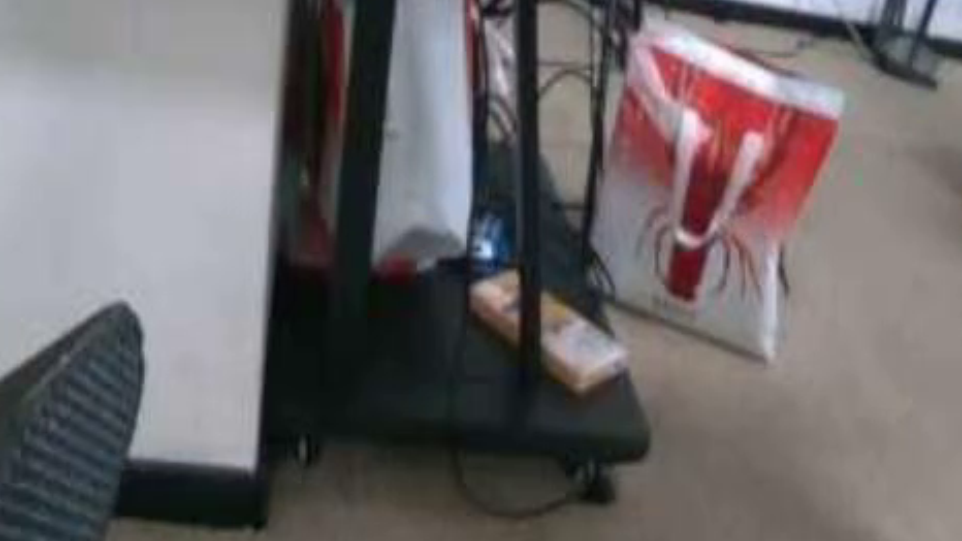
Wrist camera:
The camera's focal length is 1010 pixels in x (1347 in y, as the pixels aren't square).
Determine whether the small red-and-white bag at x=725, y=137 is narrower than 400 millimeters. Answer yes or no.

yes

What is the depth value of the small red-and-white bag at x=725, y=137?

roughly 135.3 centimeters

